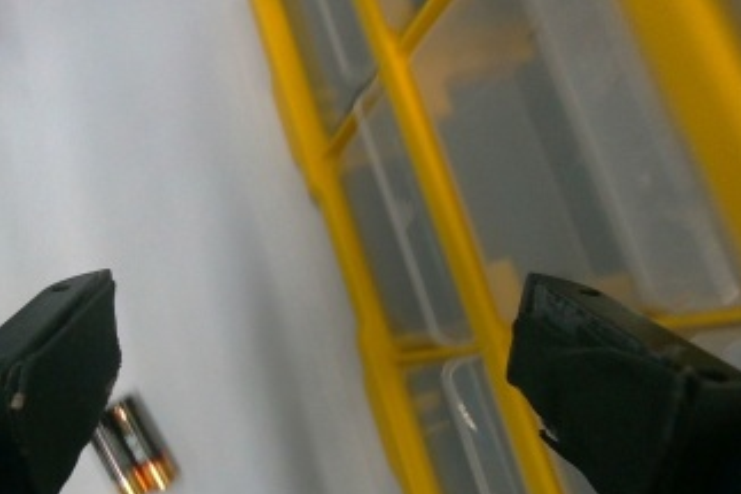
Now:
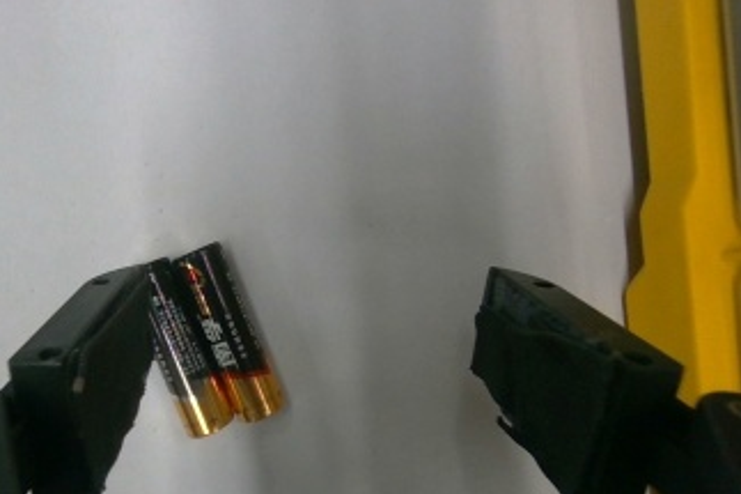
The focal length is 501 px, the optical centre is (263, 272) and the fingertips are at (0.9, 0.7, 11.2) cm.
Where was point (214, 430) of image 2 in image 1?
out of view
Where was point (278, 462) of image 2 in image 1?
out of view
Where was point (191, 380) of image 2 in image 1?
[121, 469]
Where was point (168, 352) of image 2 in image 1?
[108, 457]
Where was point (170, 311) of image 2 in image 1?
[107, 432]
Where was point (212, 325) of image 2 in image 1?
[130, 438]
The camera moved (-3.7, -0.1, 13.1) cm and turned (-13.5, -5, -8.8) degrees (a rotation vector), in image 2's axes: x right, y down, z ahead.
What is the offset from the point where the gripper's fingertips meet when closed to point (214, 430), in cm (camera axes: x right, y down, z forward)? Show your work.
Same point in image 1: out of view, so can't triangulate
Estimated depth ≈ 13.4 cm
Right of the camera = (x - centre x) × depth / focal length = (214 - 263) × 13.4 / 501 = -1.3 cm
Down from the camera = (y - centre y) × depth / focal length = (430 - 272) × 13.4 / 501 = 4.2 cm
Offset = (right, down, depth) - fingertips = (-1.3, 4.2, 13.4) - (0.9, 0.7, 11.2) = (-2.2, 3.5, 2.2) cm
Between the fingers? no
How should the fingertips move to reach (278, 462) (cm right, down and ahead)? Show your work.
Same point in image 1: out of view, so can't triangulate
Estimated depth ≈ 14.9 cm
Right of the camera = (x - centre x) × depth / focal length = (278 - 263) × 14.9 / 501 = 0.4 cm
Down from the camera = (y - centre y) × depth / focal length = (462 - 272) × 14.9 / 501 = 5.7 cm
Offset = (right, down, depth) - fingertips = (0.4, 5.7, 14.9) - (0.9, 0.7, 11.2) = (-0.5, 5.0, 3.7) cm
Between the fingers? no
